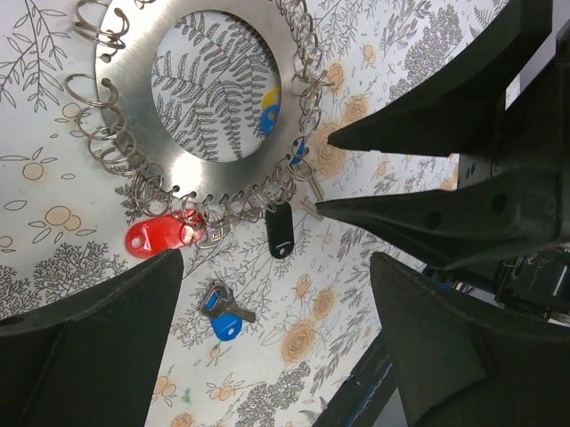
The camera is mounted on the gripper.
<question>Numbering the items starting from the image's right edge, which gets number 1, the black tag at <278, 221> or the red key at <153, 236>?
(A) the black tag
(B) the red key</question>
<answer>A</answer>
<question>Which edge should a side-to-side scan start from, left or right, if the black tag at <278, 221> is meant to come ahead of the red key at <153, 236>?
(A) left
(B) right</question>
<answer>B</answer>
